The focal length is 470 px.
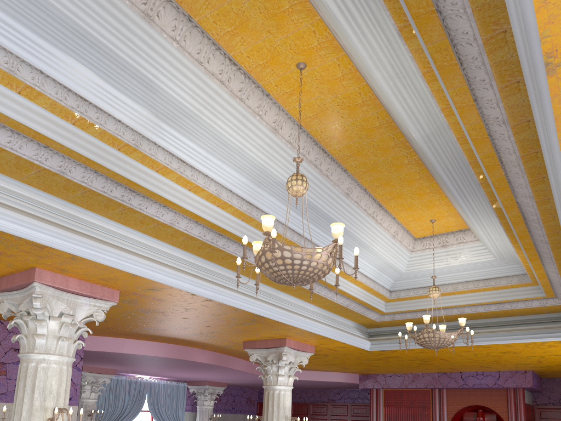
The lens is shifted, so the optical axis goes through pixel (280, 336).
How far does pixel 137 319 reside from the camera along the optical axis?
755 centimetres

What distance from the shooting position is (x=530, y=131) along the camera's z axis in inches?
129

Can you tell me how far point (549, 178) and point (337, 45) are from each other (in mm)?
2190

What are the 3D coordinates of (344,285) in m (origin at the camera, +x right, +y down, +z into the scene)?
(1.08, -0.85, 7.89)

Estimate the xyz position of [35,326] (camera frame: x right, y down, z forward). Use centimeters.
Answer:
(-278, -12, 531)

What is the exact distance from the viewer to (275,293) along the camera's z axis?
764cm

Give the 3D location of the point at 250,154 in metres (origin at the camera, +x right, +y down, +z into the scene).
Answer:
(-0.31, -1.91, 4.91)

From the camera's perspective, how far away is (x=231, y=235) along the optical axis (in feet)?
18.5

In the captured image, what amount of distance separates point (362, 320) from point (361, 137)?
478 centimetres

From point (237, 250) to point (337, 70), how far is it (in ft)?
7.84

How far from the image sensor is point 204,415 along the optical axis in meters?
16.5

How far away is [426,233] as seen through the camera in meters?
7.98

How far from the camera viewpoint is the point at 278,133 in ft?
16.4

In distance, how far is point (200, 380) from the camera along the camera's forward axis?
645 inches

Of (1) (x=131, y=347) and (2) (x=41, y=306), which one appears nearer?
(2) (x=41, y=306)

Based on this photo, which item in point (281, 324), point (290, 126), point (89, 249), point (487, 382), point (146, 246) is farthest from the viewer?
point (487, 382)

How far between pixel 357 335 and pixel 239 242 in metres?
4.48

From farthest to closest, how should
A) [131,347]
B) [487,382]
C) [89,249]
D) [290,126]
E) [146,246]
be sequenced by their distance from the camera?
[487,382], [131,347], [146,246], [290,126], [89,249]

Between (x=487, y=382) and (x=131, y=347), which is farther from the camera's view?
(x=487, y=382)

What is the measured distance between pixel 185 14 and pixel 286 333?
5.30 m

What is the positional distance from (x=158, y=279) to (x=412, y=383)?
10.6m

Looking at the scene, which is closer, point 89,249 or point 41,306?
point 89,249

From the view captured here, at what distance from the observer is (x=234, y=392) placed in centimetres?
1906
